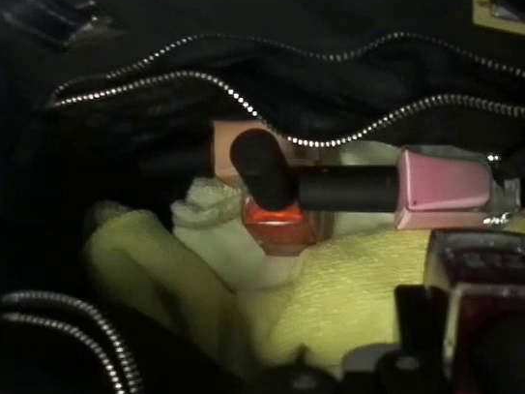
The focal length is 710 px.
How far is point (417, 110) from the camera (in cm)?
23.7
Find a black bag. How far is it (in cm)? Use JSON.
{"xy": [318, 35], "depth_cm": 21.6}
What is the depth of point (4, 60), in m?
0.213
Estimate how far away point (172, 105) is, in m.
0.253
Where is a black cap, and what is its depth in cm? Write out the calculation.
Location: (258, 158)
Endpoints: (243, 180), (286, 159)
Span in the image = sqrt((286 - 243)^2 + (180 - 159)^2) = 48 px
Physical span ≈ 1.6 cm
Distance from the camera = focal length * physical span / span in the image = 710 * 1.6 / 48 = 23.7 cm
